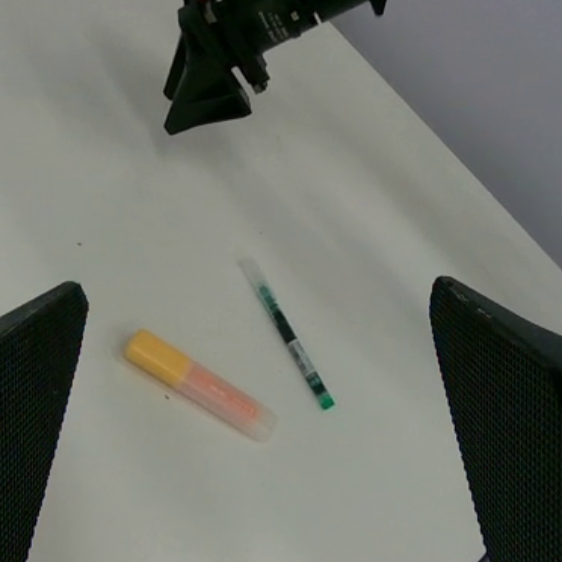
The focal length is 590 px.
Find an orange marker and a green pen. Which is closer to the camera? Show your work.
Orange marker: at (157, 358), depth ≈ 40.4 cm
Green pen: at (248, 265), depth ≈ 51.7 cm
Compare the depths: 40.4 < 51.7
Closer: orange marker
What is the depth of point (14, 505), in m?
0.11
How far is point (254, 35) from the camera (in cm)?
45.6
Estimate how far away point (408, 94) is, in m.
0.93
